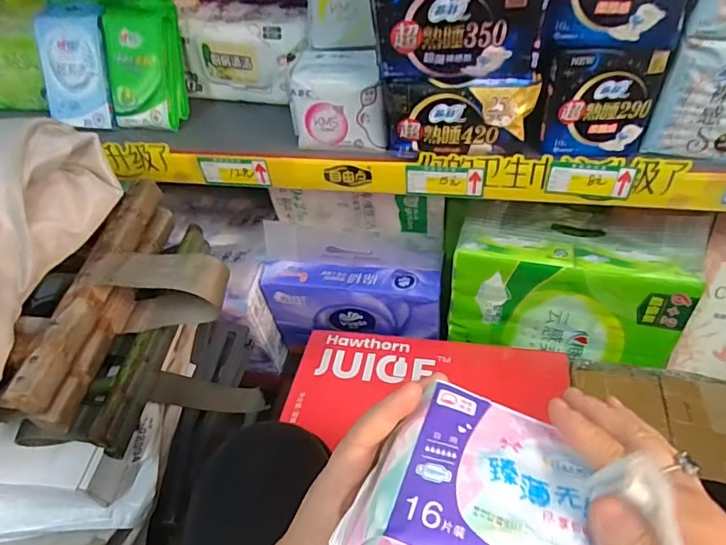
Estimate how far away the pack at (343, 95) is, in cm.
56.2
